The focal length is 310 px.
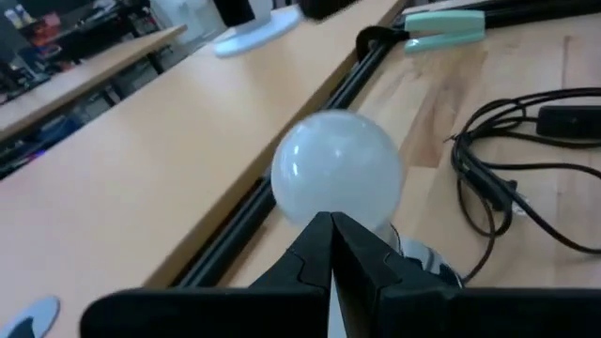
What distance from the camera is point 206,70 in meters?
0.852

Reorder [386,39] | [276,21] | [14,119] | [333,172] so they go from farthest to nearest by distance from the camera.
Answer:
[14,119]
[276,21]
[386,39]
[333,172]

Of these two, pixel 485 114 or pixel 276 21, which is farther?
pixel 276 21

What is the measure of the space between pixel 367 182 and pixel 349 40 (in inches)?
23.37

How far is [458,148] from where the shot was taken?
0.950 feet

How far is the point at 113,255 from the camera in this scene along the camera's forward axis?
356mm

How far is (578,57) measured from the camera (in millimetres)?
350

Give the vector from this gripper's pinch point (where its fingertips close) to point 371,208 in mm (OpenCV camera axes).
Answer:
(17, -5, 9)

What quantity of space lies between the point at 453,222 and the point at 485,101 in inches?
7.10

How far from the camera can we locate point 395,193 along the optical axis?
0.410ft

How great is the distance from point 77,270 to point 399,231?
36.9cm

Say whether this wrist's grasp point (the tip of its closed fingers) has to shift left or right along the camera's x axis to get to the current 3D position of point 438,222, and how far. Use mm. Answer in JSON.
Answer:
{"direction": "right", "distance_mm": 102}

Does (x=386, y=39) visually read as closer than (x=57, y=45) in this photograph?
Yes

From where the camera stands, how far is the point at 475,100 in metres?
0.355

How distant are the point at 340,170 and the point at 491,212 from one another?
184mm

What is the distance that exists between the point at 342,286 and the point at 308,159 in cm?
5.4

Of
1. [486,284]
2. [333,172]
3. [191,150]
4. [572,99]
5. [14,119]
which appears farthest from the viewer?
[14,119]

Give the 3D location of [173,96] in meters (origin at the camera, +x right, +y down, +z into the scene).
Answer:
(-0.333, -0.194, 0.777)

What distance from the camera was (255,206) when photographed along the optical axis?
0.325 m

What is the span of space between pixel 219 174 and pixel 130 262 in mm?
147

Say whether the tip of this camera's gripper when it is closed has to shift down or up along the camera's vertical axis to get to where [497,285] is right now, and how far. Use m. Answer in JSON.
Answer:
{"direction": "down", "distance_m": 0.057}

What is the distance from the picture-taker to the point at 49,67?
1994mm

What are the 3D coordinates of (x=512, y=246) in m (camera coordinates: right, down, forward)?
(0.151, 0.054, 0.217)

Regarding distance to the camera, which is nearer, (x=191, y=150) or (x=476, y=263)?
(x=476, y=263)

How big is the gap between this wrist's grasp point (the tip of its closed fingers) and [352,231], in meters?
0.023

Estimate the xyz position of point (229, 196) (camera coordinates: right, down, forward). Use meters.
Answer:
(-0.091, 0.031, 0.377)

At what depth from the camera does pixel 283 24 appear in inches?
34.52
